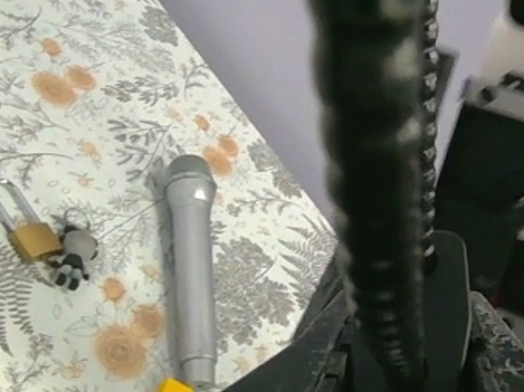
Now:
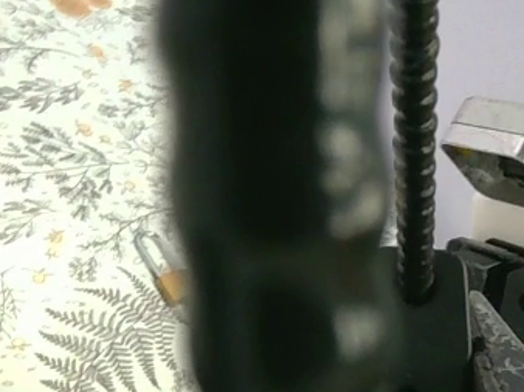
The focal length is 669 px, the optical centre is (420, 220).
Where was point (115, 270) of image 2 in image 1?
out of view
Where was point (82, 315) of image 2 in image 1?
out of view
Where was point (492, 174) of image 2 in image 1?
moved
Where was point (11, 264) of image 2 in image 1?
out of view
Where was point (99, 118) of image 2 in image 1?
out of view
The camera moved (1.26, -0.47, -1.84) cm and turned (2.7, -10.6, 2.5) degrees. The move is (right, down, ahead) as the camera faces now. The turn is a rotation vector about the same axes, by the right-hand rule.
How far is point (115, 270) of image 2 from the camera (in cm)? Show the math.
Match in image 1: out of view, so can't triangulate
Depth by eye: about 54.8 cm
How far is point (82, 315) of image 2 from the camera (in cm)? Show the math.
Match in image 1: out of view, so can't triangulate
Depth by eye: about 50.6 cm
